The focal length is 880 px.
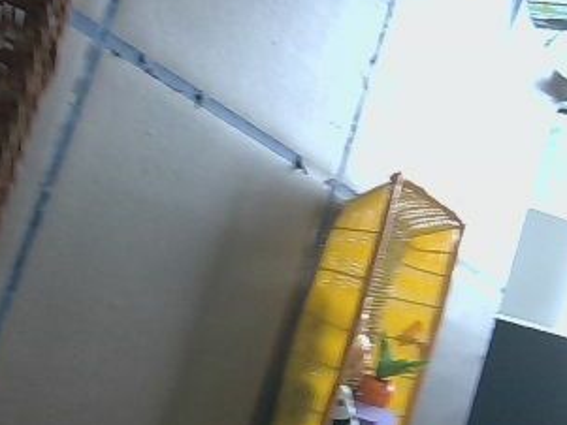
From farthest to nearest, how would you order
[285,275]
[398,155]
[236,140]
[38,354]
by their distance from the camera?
[398,155], [285,275], [236,140], [38,354]

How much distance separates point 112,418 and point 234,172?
21.8cm

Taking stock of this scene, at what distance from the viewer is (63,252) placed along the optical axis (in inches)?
22.07

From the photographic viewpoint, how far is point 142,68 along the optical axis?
1.937 ft

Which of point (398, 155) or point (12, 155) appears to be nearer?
point (12, 155)

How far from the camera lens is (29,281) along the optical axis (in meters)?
0.54

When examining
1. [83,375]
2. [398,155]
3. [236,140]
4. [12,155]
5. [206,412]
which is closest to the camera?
[12,155]

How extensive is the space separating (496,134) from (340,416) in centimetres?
62.0

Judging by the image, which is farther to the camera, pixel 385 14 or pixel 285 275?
pixel 385 14

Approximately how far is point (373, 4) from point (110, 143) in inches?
15.88

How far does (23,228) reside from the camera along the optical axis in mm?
523

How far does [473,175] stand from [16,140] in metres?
0.99

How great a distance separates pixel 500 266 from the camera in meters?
1.55

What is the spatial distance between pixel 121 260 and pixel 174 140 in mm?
96

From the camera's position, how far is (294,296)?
869 mm

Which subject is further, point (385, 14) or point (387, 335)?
point (387, 335)

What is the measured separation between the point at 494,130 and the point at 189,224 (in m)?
0.79

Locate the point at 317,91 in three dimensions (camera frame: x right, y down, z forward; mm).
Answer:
(32, -114, 817)

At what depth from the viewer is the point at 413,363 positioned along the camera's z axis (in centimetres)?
106.0

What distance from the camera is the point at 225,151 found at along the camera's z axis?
703 mm

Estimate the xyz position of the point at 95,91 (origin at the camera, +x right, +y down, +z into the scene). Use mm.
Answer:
(-120, -78, 554)

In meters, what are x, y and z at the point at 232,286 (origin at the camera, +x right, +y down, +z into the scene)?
(-0.044, 0.064, 0.758)

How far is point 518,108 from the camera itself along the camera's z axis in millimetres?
1436
